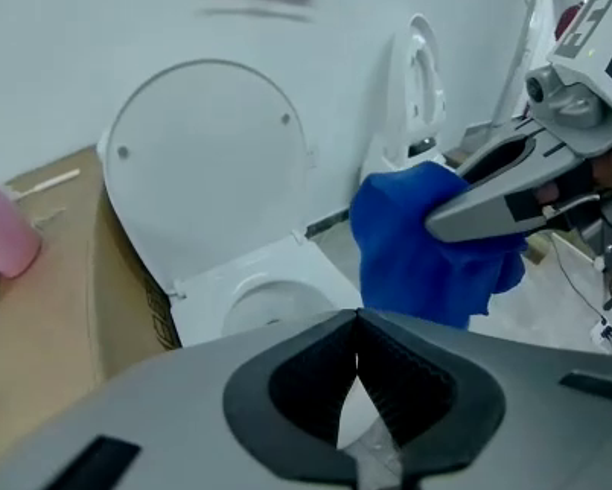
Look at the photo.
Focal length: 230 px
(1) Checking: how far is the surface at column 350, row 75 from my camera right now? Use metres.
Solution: around 0.692 m
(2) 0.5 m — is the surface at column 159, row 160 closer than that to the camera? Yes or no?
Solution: yes
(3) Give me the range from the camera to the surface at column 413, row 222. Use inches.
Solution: around 5.2 in
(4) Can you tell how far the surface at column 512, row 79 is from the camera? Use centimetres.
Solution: around 152.8 cm
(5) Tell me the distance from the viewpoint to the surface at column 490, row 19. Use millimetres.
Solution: around 777 mm
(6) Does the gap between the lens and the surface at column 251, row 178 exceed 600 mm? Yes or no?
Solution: no
